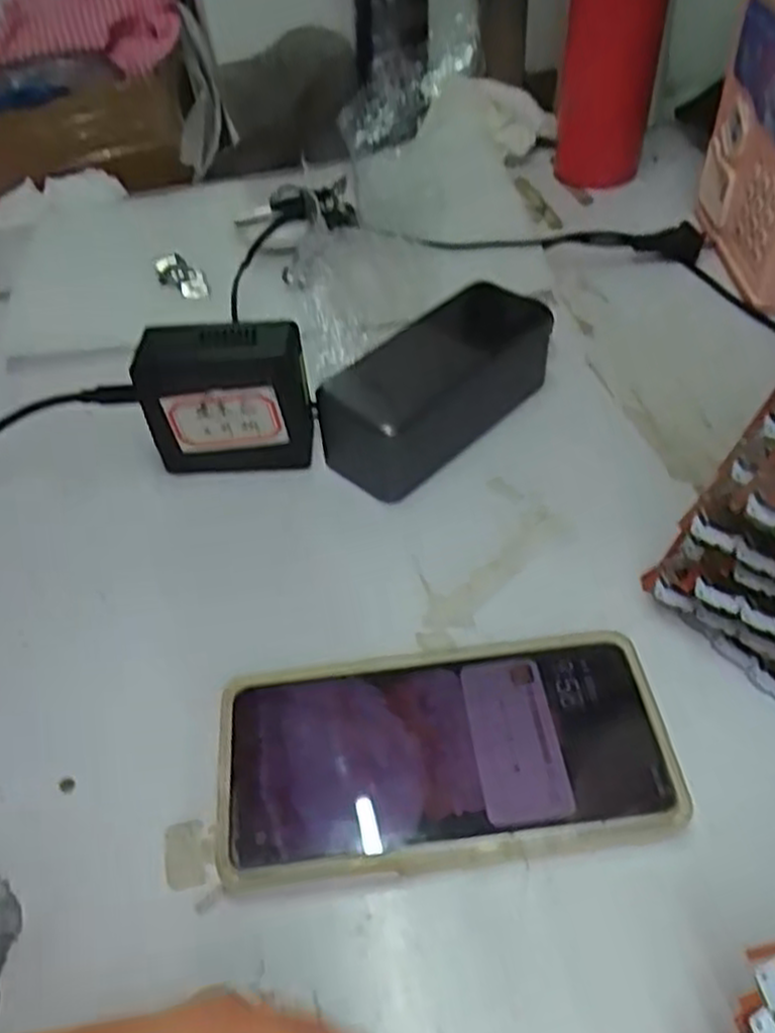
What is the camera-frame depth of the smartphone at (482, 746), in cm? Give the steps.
Edge pixels: (217, 788), (668, 734)
Physical span parallel to the image plane ~ 17.2 cm
Span in the image = sqrt((668 - 217)**2 + (788 - 734)**2) = 454 px
Focal length ~ 800 px
Depth = focal length * physical span / span in the image = 800 * 17.2 / 454 = 30.3 cm
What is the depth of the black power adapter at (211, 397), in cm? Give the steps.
Edge pixels: (135, 395), (309, 395)
Physical span parallel to the image plane ~ 8.8 cm
Span in the image = 309 - 135 = 174 px
Depth = focal length * physical span / span in the image = 800 * 8.8 / 174 = 40.5 cm
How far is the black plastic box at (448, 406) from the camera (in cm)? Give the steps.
Edge pixels: (330, 469), (547, 307)
Physical span parallel to the image plane ~ 14.0 cm
Span in the image = sqrt((547 - 330)**2 + (469 - 307)**2) = 271 px
Depth = focal length * physical span / span in the image = 800 * 14.0 / 271 = 41.3 cm
